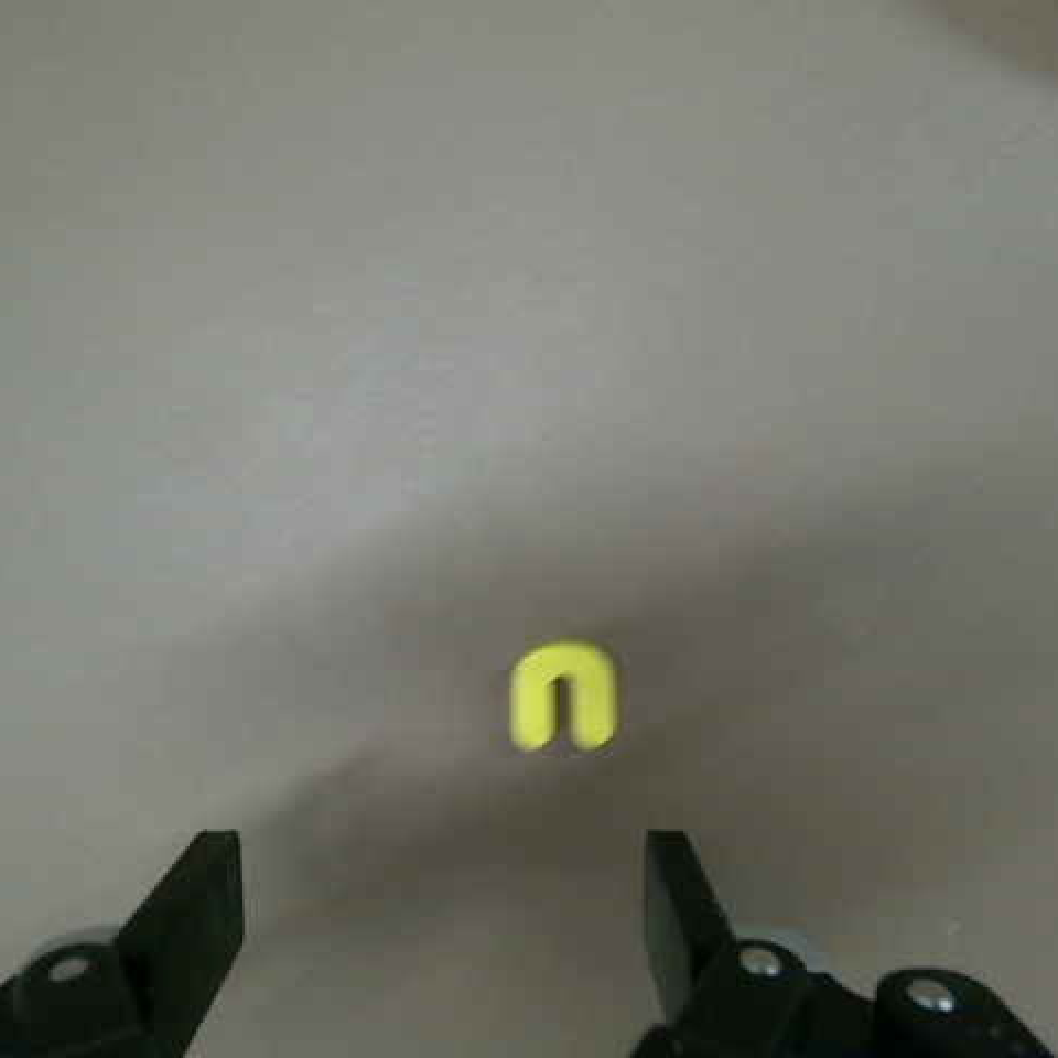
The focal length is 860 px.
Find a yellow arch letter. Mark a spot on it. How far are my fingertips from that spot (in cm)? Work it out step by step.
Where the fingertips would meet: pixel (442, 861), depth ≈ 16.4 cm
Yellow arch letter: pixel (563, 660), depth ≈ 20.3 cm
Ahead = object depth - fingertip depth = 20.3 - 16.4 = 3.9 cm
Right of the fingertips ≈ 2.6 cm
Down from the fingertips ≈ -3.3 cm
Total distance = √(ahead² + right² + down²) = √(3.9² + 2.6² + (-3.3)²) = 5.7 cm
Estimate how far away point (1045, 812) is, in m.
0.212
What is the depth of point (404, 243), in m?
0.204
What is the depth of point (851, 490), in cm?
20.8
